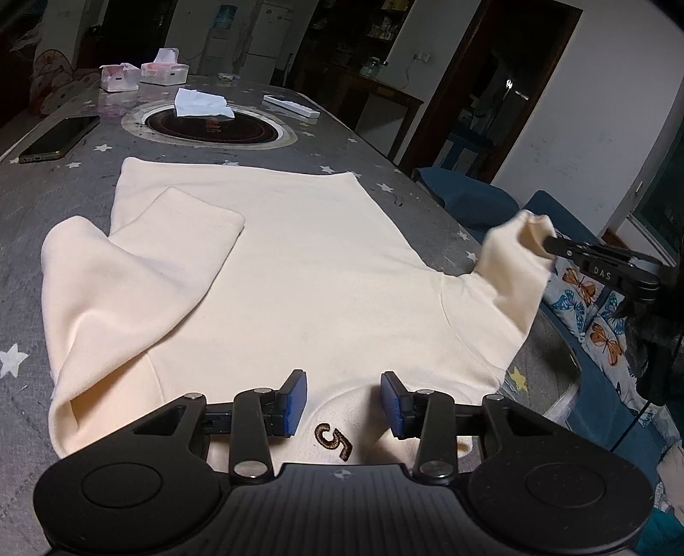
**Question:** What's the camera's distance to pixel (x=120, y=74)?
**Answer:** 449 mm

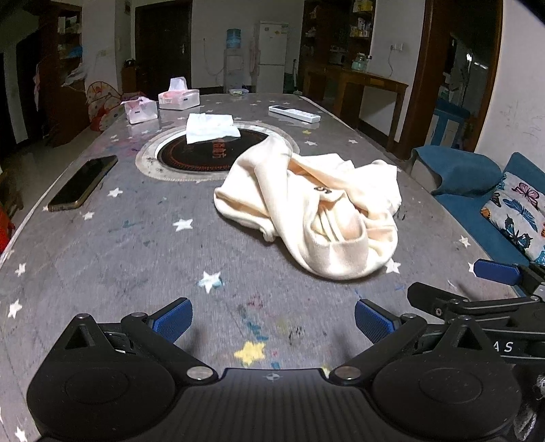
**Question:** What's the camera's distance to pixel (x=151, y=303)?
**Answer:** 196 mm

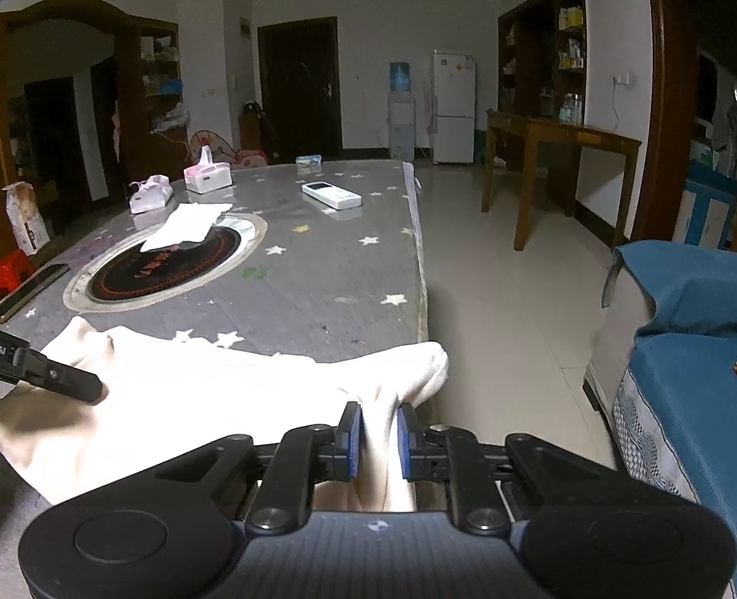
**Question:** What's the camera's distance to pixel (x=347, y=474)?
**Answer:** 87 mm

